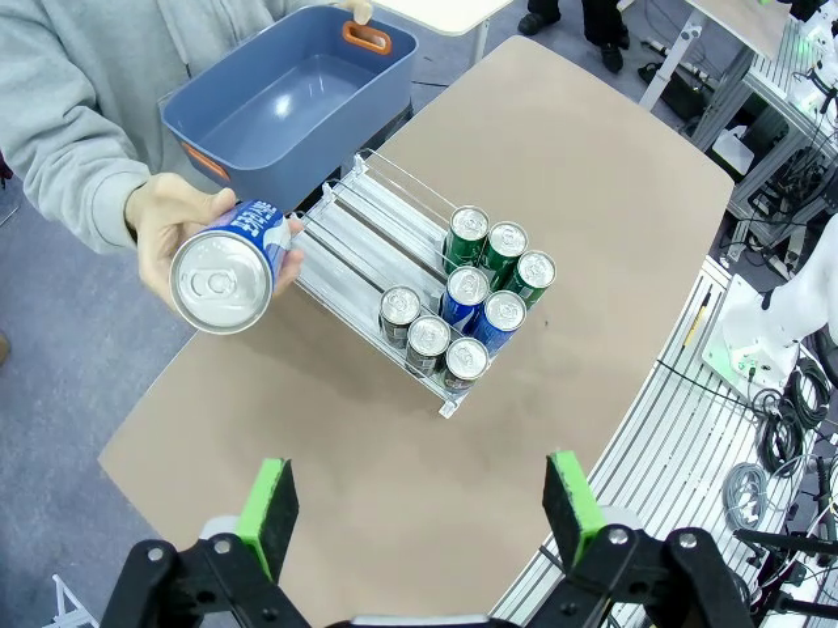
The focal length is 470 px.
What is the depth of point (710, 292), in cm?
90.0
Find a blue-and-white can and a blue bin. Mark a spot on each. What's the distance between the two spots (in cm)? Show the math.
Blue-and-white can: pixel (466, 291), depth ≈ 56.4 cm
Blue bin: pixel (275, 117), depth ≈ 55.6 cm
Offset across the image ≈ 33.5 cm
Depth offset = 56.4 − 55.6 = 0.8 cm
Distance = √(offset across the image² + depth offset²) = √(33.5² + 0.8²) = 33.5 cm
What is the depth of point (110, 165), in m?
0.383
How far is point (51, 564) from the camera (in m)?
1.202
